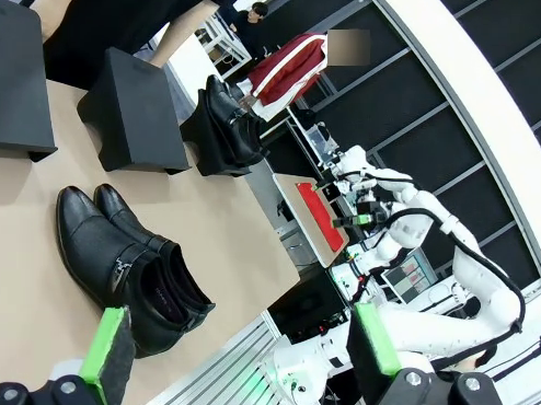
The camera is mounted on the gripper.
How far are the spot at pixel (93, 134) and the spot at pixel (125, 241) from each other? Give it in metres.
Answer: 0.305 metres
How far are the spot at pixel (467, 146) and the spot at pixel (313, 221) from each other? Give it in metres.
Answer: 2.960 metres
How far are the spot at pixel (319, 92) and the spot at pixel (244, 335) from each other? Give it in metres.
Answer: 4.149 metres
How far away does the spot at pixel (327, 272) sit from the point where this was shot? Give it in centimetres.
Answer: 204.0 centimetres
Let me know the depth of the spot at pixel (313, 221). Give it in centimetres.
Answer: 227.2 centimetres
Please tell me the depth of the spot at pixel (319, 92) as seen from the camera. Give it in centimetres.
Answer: 476.3 centimetres
